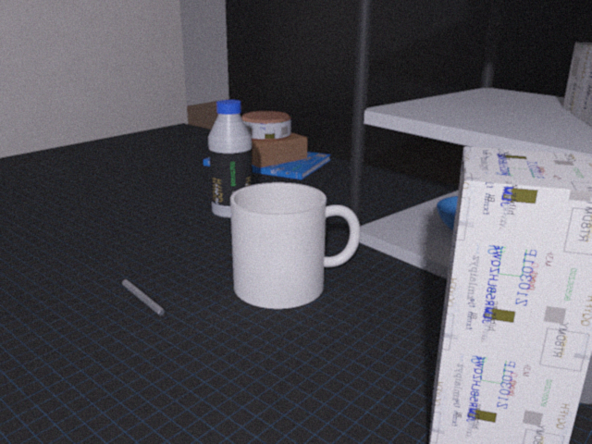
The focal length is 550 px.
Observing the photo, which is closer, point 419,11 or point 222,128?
point 222,128

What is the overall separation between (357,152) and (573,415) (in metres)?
0.369

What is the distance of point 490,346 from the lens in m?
0.293

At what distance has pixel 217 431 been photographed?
0.362 metres

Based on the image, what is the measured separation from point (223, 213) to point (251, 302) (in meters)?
0.228

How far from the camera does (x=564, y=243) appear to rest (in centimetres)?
26.3

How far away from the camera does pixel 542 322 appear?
0.919ft

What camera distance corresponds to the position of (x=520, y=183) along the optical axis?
0.262m

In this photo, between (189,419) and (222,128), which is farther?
(222,128)

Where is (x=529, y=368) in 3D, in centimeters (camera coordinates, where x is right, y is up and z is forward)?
(12.4, -7.8, 29.1)

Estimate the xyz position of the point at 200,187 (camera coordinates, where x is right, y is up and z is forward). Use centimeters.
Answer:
(-14.5, 5.3, 83.0)

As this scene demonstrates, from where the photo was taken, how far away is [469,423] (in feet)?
1.030

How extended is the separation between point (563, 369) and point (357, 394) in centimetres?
15.4

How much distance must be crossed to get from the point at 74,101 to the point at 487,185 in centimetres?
96.8

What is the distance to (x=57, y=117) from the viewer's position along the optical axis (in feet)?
3.396

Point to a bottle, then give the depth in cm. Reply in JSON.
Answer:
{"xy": [228, 156], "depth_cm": 68.7}

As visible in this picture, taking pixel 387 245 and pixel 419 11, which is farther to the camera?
pixel 419 11

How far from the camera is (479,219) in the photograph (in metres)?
0.270
